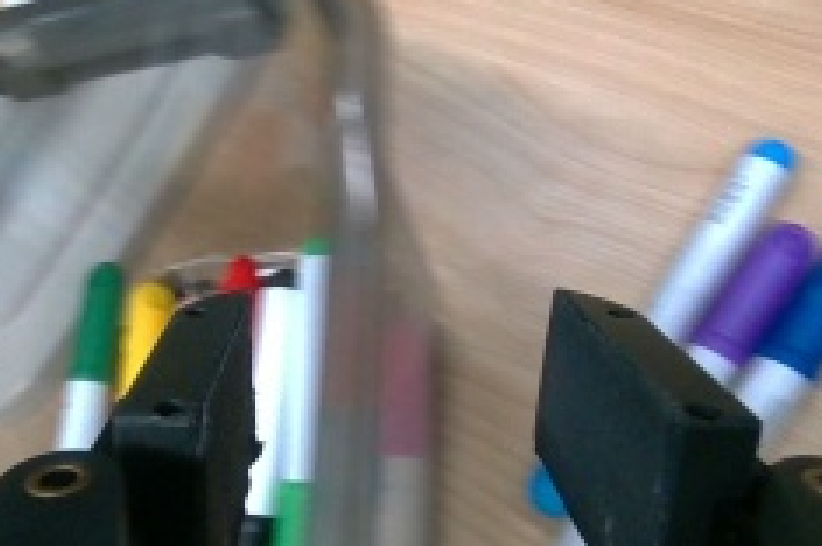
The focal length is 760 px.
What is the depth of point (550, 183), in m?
0.271
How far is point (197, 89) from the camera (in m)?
0.344
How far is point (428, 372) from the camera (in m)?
0.260
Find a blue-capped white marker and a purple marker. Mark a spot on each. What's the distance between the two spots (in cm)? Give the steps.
Blue-capped white marker: at (795, 348), depth ~ 21.1 cm
Purple marker: at (760, 288), depth ~ 21.9 cm
Gap in the image plane ~ 1.8 cm
Depth gap = 21.9 - 21.1 = 0.8 cm
Distance = sqrt(gap in the image plane**2 + depth gap**2) = sqrt(1.8**2 + 0.8**2) = 2.0 cm
